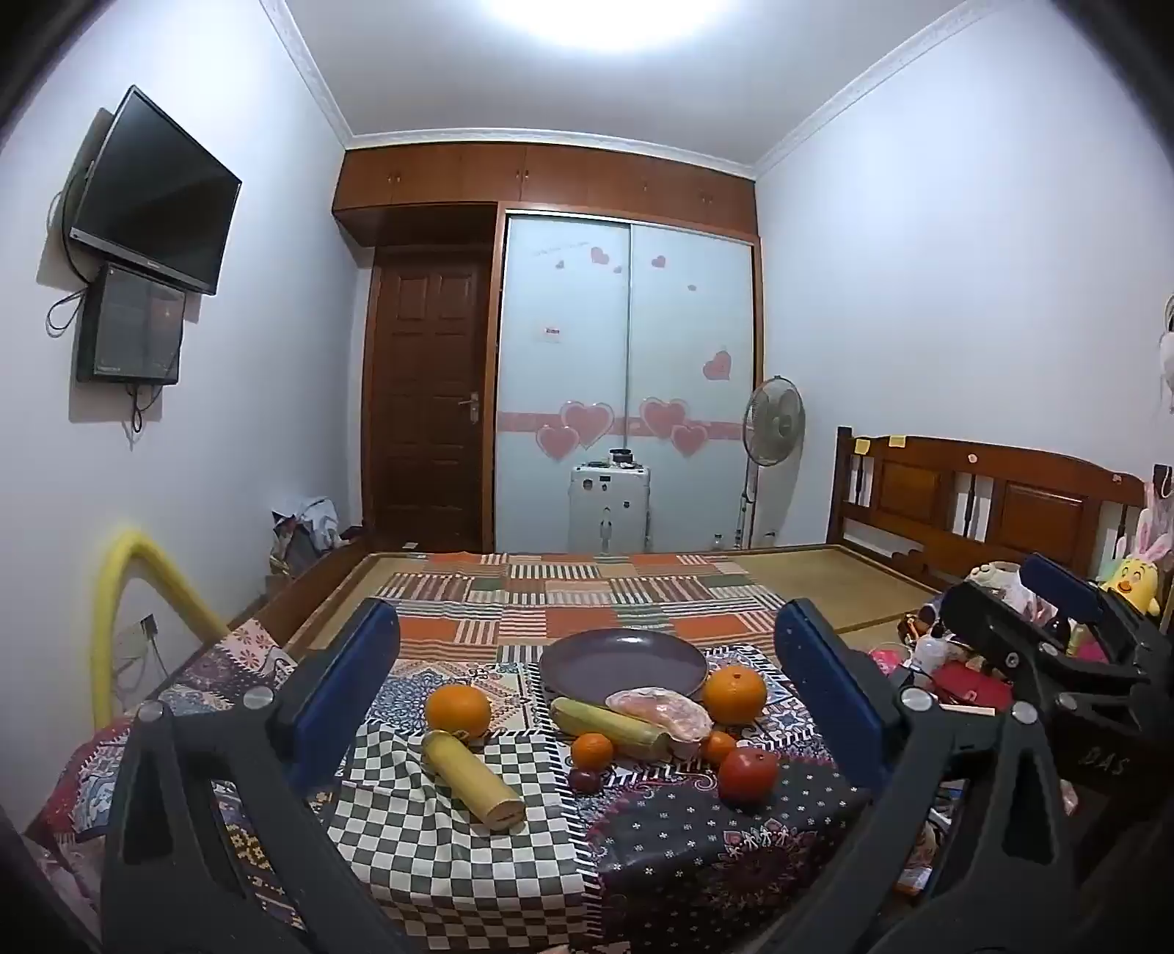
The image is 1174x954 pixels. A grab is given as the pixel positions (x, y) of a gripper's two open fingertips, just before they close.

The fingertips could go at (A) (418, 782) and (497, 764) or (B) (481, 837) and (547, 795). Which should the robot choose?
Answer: A

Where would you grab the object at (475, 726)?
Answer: [[415, 770], [488, 763]]

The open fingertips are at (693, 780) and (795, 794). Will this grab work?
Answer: Yes

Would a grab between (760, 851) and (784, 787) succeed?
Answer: No

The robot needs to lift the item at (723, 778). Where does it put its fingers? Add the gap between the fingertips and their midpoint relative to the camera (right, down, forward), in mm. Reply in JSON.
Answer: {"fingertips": [[704, 774], [784, 798]], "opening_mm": 73, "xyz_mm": [125, 253, 284]}

